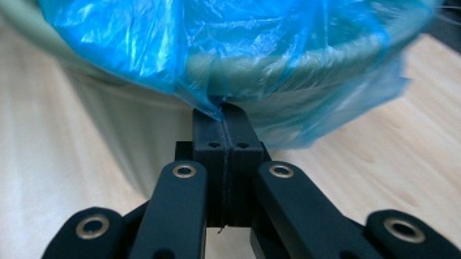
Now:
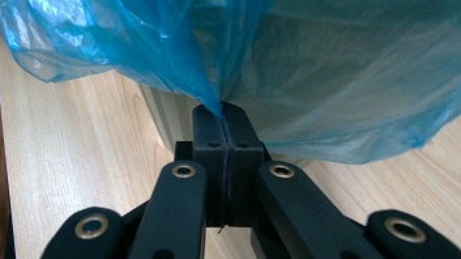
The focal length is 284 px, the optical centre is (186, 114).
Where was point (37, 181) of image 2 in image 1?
[21, 201]
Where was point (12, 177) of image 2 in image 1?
out of view
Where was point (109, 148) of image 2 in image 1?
[90, 169]
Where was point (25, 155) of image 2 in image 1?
[10, 177]
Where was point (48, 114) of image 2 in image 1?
[34, 139]
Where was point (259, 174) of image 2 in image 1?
on the gripper
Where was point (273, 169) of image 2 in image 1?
on the gripper
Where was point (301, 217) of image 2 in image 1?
on the gripper
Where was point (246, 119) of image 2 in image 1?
on the gripper
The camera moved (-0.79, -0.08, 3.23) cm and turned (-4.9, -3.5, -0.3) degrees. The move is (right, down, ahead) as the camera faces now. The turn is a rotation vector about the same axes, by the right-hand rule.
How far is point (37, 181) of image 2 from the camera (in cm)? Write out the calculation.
Same point in image 1: (21, 201)
Lens distortion: small
With the camera's turn undone = (21, 201) rotated by (4.9, 3.5, 0.3) degrees = (46, 172)
Disparity in x = 46 - 37 = 9 px, too small to triangulate
Estimated depth ≈ 23.7 cm
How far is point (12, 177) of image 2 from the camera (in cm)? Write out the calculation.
Same point in image 1: out of view, so can't triangulate
Estimated depth ≈ 23.9 cm
